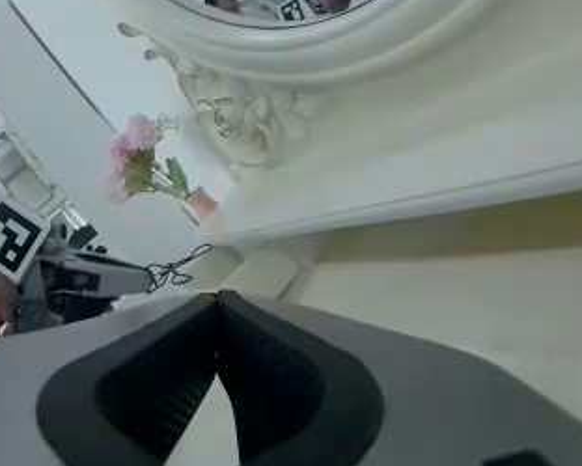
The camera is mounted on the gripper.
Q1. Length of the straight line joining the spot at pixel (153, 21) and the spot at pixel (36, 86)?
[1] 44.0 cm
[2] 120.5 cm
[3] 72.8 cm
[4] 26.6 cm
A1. 3

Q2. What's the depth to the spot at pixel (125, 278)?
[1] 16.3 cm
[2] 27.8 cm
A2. 2

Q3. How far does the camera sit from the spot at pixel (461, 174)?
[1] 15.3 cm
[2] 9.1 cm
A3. 1

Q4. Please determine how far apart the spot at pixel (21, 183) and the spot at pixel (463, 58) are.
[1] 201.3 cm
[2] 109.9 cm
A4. 1

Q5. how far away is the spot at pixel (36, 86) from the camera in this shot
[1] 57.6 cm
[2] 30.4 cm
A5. 1

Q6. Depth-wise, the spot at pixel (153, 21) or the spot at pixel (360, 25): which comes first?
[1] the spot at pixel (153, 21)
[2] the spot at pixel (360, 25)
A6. 2

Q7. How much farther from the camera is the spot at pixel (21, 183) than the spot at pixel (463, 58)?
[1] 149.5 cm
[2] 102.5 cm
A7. 2

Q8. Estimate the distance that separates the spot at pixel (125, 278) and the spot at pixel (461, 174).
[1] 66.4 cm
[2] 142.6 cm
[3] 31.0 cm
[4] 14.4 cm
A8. 3

